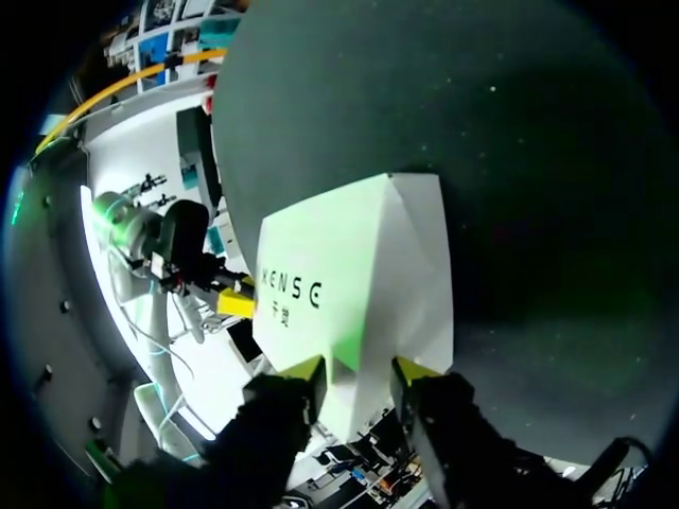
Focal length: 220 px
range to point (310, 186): 0.215m
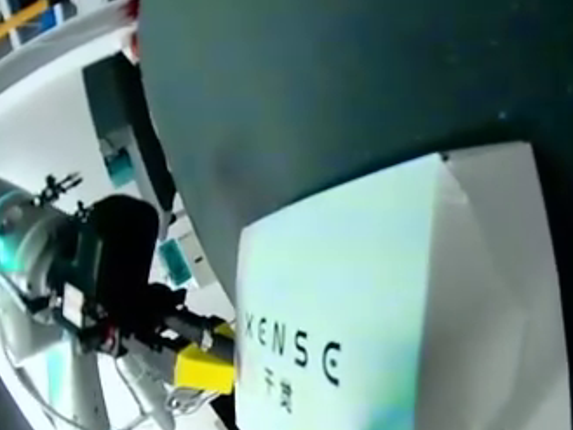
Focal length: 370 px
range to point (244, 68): 0.264m
